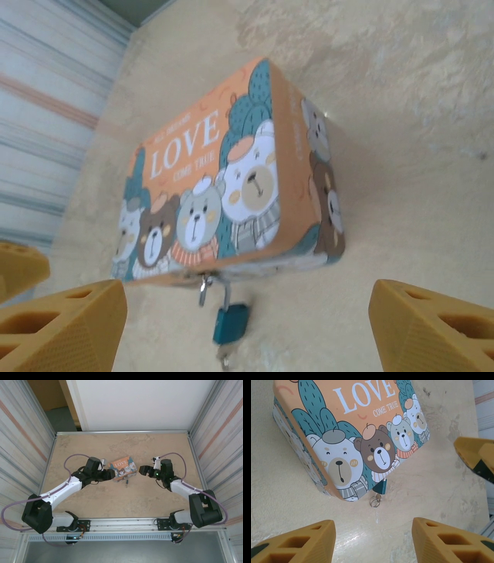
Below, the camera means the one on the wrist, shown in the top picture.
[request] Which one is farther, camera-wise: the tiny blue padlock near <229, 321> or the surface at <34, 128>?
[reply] The surface at <34, 128>, I'd say.
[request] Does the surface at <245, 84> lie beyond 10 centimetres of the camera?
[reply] yes
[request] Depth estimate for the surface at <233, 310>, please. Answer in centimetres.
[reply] The surface at <233, 310> sits about 21.8 centimetres away.
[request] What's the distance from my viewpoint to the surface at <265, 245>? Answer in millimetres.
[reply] Approximately 142 millimetres.
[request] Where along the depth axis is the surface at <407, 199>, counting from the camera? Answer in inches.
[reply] 6.9 inches or so.
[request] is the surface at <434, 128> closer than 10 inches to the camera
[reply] yes
